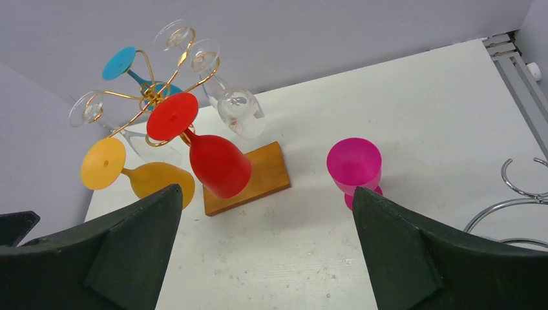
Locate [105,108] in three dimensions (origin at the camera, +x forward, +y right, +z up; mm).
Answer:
(873, -523, 145)

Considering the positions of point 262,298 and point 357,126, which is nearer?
point 262,298

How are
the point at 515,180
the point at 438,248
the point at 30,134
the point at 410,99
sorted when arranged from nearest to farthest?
the point at 438,248
the point at 515,180
the point at 410,99
the point at 30,134

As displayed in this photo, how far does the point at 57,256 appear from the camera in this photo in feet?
0.200

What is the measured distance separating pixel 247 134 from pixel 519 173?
0.484 metres

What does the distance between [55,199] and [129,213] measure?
2.848 feet

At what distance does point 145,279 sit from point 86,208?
2.974 ft

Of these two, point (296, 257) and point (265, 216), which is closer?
point (296, 257)

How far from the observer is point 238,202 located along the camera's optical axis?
642 mm

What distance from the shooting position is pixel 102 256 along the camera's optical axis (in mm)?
78

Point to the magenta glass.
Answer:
(354, 164)

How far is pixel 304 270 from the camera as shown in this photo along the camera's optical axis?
0.539m

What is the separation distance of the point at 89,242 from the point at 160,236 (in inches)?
1.84

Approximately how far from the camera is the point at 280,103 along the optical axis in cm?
76.0

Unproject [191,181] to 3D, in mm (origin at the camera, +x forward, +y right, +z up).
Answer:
(505, -145, -48)

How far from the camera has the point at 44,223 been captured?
2.384 ft

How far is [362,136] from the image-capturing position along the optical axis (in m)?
0.629

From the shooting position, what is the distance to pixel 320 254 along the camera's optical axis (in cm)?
54.3
